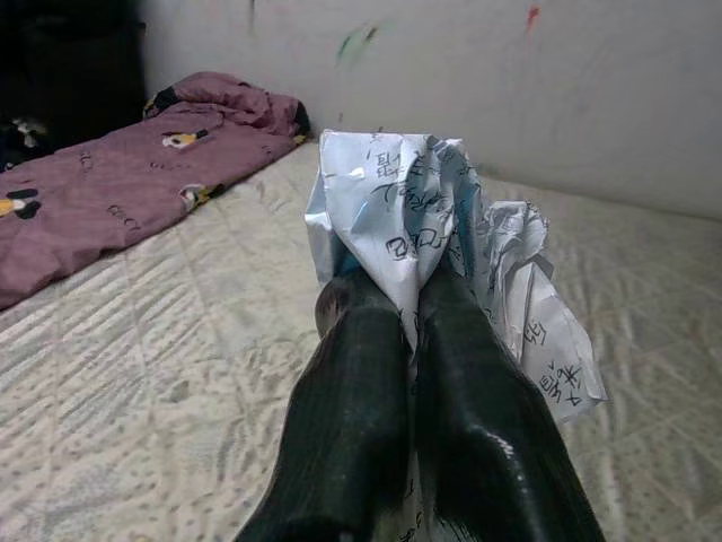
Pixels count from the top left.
The 3D distance between the spot at pixel (266, 166) and the spot at pixel (425, 169) comes to 1102 millimetres.
The nearer to the camera, of the crumpled paper at pixel (434, 225) and the spot at pixel (534, 67), is the crumpled paper at pixel (434, 225).
In this image, the depth of the spot at pixel (137, 349) is roughly 594 millimetres.
The real-world distance between the crumpled paper at pixel (434, 225) and the spot at pixel (578, 42) is approximately 1136 millimetres.
